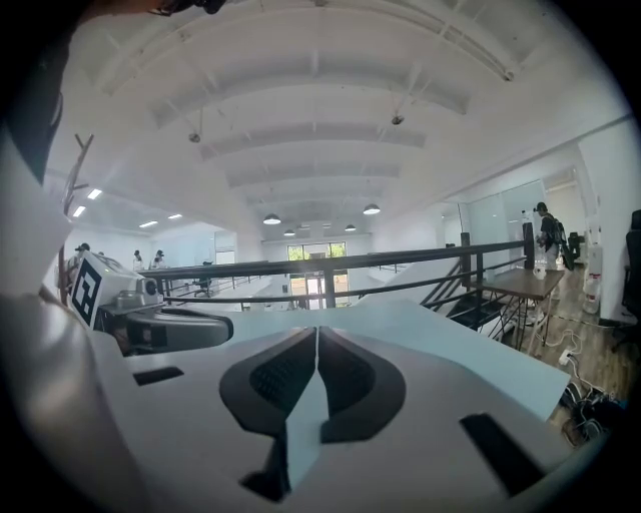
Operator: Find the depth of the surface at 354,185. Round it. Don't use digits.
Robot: Four hundred ninety-three centimetres
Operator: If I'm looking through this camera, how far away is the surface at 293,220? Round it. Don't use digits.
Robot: Five hundred ninety-eight centimetres
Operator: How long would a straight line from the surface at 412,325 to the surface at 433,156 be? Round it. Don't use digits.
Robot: Four hundred twelve centimetres
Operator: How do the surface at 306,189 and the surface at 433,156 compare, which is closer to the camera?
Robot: The surface at 433,156
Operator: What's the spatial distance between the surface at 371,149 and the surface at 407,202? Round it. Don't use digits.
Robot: One hundred ninety-four centimetres
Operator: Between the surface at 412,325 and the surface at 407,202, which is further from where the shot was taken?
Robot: The surface at 407,202
